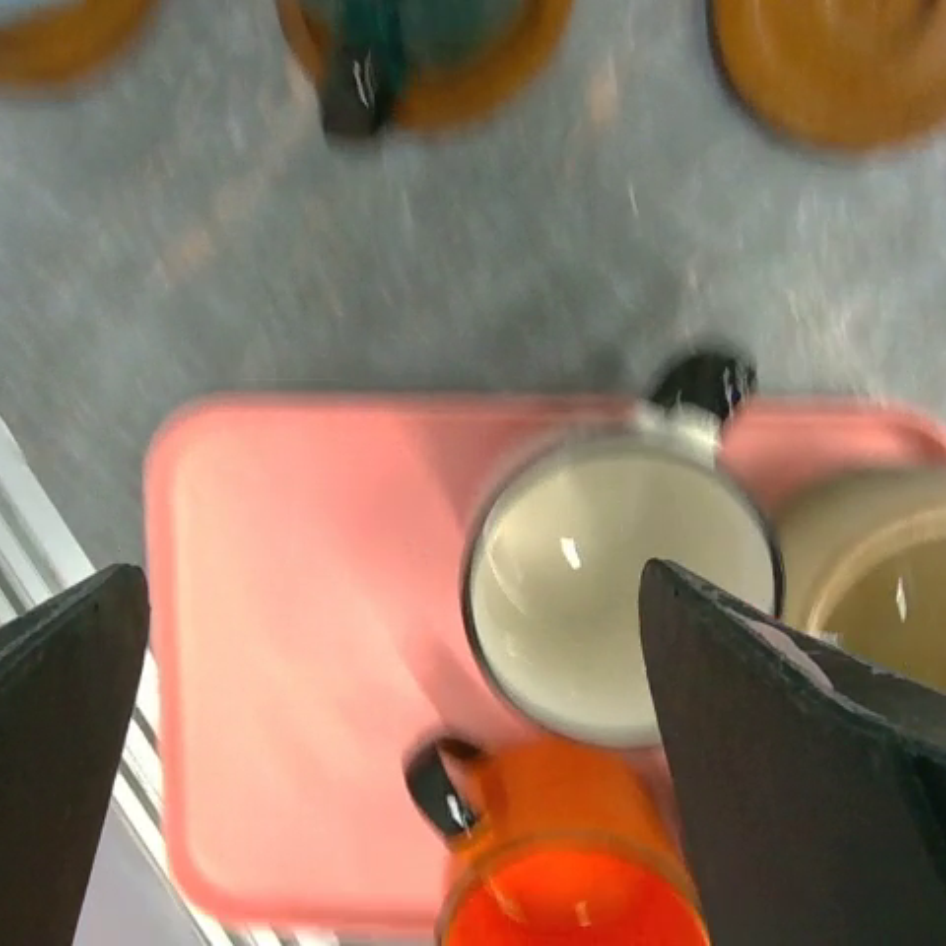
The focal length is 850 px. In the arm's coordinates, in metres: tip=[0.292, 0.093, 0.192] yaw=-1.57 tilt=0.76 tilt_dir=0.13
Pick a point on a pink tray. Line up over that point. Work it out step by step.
Pink tray: pixel (314, 491)
Going straight down, the gripper lands at: (451, 459)
Offset right in the picture ≈ -0.054 m
Offset up in the picture ≈ -0.013 m
Picture right, in the arm's axes = (cos(yaw), sin(yaw)) = (cos(-1.57), sin(-1.57)) = (0.001, -1.000)
Picture up, in the arm's axes = (-sin(yaw), cos(yaw)) = (1.000, 0.001)
Move = offset right × picture right + offset up × picture up = -0.054 × (0.001, -1.000) + (-0.013) × (1.000, 0.001) = (-0.013, 0.054) m
Target = tip + move = (0.292, 0.093) + (-0.013, 0.054) = (0.279, 0.147) m
Distance to move = √((-0.013)² + 0.054²) = 0.056 m
Already lined up (within 0.02 m)? 0.056 ≥ 0.02, so no
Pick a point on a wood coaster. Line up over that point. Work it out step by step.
Wood coaster: pixel (858, 73)
Going straight down, the gripper lands at: (451, 459)
Offset right in the picture ≈ 0.142 m
Offset up in the picture ≈ 0.137 m
Picture right, in the arm's axes = (cos(yaw), sin(yaw)) = (cos(-1.57), sin(-1.57)) = (0.001, -1.000)
Picture up, in the arm's axes = (-sin(yaw), cos(yaw)) = (1.000, 0.001)
Move = offset right × picture right + offset up × picture up = 0.142 × (0.001, -1.000) + 0.137 × (1.000, 0.001) = (0.137, -0.142) m
Target = tip + move = (0.292, 0.093) + (0.137, -0.142) = (0.429, -0.049) m
Distance to move = √(0.137² + (-0.142)²) = 0.197 m
Already lined up (within 0.02 m)? 0.197 ≥ 0.02, so no
